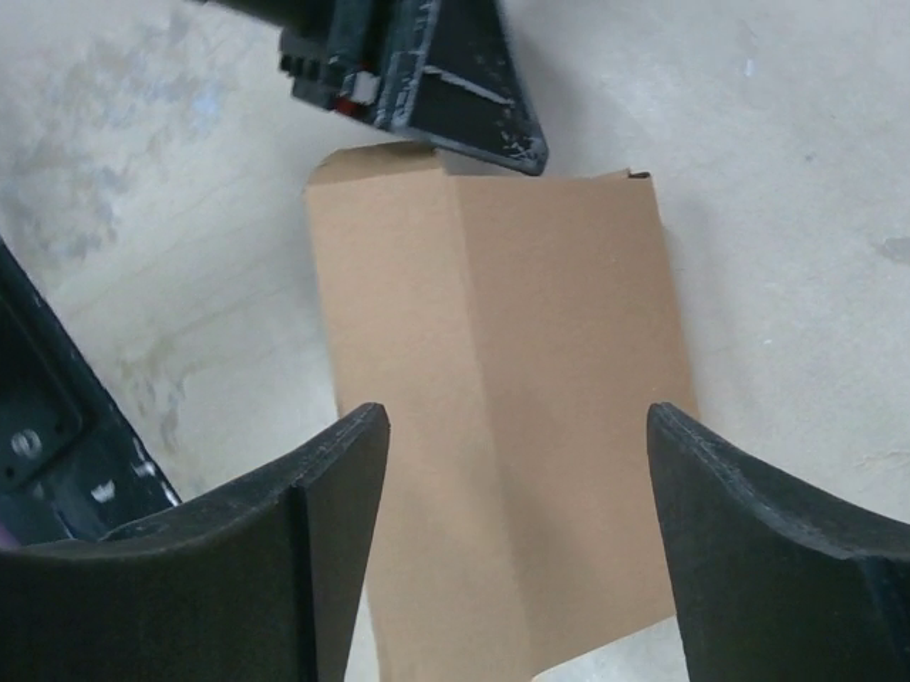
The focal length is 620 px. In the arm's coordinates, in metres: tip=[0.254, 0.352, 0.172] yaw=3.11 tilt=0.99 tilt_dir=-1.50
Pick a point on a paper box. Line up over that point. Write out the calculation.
Paper box: at (505, 284)
Spot straight below the gripper: (550, 410)
Gap right in the image ≈ -0.014 m
Gap up in the image ≈ 0.044 m
Image right, in the arm's axes = (cos(yaw), sin(yaw)) = (cos(3.11), sin(3.11)) = (-1.000, 0.032)
Image up, in the arm's axes = (-sin(yaw), cos(yaw)) = (-0.032, -1.000)
Move = gap right × image right + gap up × image up = -0.014 × (-1.000, 0.032) + 0.044 × (-0.032, -1.000) = (0.013, -0.044) m
Target = tip + move = (0.254, 0.352) + (0.013, -0.044) = (0.267, 0.308) m
Distance to move = √(0.013² + (-0.044)²) = 0.046 m
Lined up before the move (within 0.02 m)? 0.046 ≥ 0.02, so no
